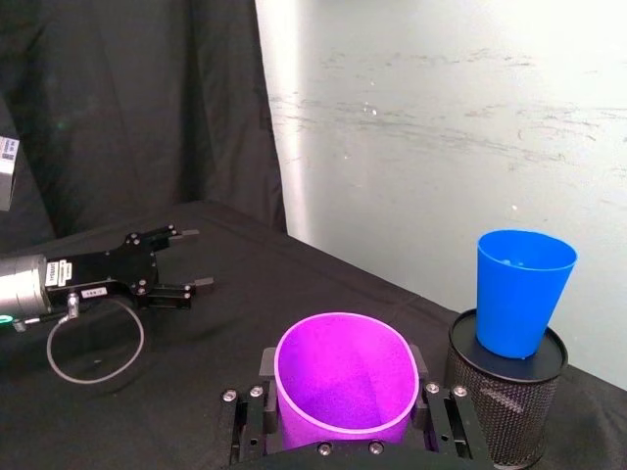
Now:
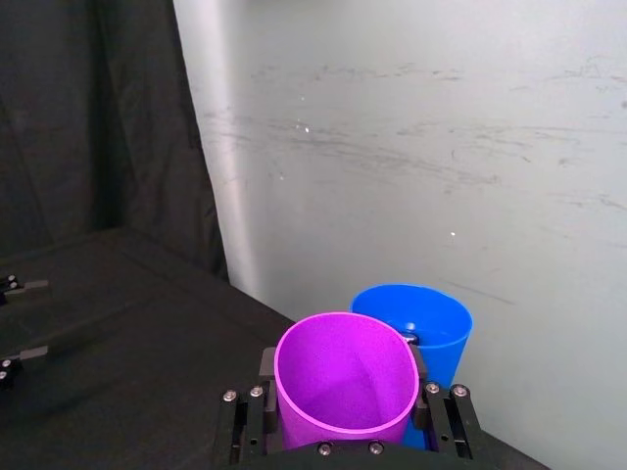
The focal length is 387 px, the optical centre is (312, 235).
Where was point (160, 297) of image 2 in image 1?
[257, 256]
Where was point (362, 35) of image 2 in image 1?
[436, 25]
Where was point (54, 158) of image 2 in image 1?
[151, 137]
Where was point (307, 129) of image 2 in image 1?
[374, 112]
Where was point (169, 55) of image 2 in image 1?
[248, 43]
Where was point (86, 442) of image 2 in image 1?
[235, 358]
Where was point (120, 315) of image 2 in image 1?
[229, 270]
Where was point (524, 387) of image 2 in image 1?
[577, 347]
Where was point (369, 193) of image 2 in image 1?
[434, 170]
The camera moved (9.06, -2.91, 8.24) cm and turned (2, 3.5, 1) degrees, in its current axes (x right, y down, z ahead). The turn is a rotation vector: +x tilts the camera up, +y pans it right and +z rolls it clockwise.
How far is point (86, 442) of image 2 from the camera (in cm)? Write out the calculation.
In image 1: (235, 358)
Lens distortion: small
Without the rotation = (235, 358) rotated by (-2, -3.5, -1) degrees = (211, 376)
Shift in x = 211 − 86 = 125 px
Pixels from centre = 211 − 312 = -101 px
Depth = (focal length × move right − pixels from centre × move ahead) / shift = (387 × 9.06 − (-101) × 8.24) / 125 = (3506.22 − (-832.24)) / 125 = 4338.46 / 125 = 34.7 cm
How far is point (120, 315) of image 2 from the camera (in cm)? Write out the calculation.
In image 1: (229, 270)
Lens distortion: small
Without the rotation = (229, 270) rotated by (-2, -3.5, -1) degrees = (204, 286)
Shift in x = 204 − 120 = 84 px
Pixels from centre = 204 − 312 = -108 px
Depth = (focal length × move right − pixels from centre × move ahead) / shift = (387 × 9.06 − (-108) × 8.24) / 84 = (3506.22 − (-889.92)) / 84 = 4396.14 / 84 = 52.3 cm
